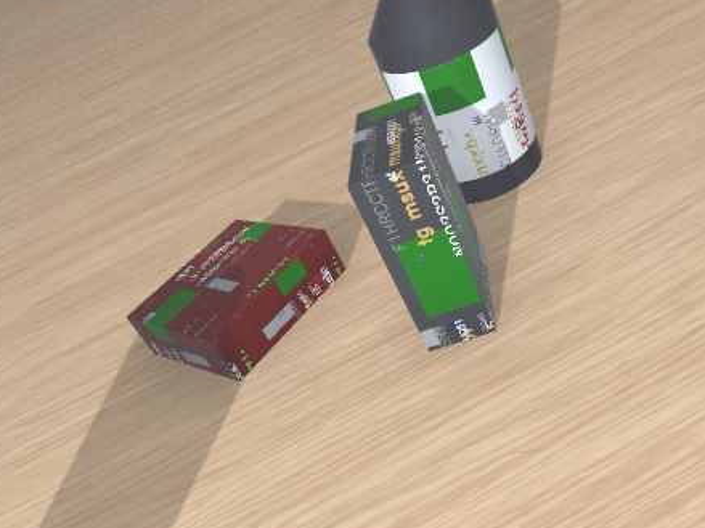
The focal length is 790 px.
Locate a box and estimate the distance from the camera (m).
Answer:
(421, 222), 0.310 m

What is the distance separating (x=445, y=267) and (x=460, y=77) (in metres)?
0.118

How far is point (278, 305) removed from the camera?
1.319ft

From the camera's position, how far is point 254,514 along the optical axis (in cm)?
31.8

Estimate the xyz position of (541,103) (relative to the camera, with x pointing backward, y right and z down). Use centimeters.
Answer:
(-49.4, 12.2, -10.4)

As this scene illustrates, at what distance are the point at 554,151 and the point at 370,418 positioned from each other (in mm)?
200

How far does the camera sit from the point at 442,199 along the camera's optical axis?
31.0 centimetres

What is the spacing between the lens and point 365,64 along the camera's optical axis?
687 millimetres

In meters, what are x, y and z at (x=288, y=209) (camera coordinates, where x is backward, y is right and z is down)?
(-0.521, -0.041, -0.036)

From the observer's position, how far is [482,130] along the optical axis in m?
0.406

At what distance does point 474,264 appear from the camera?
1.119 ft

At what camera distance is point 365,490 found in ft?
0.993

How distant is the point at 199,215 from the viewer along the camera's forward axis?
57.0cm

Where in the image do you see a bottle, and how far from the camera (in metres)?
[452, 64], 0.386 metres
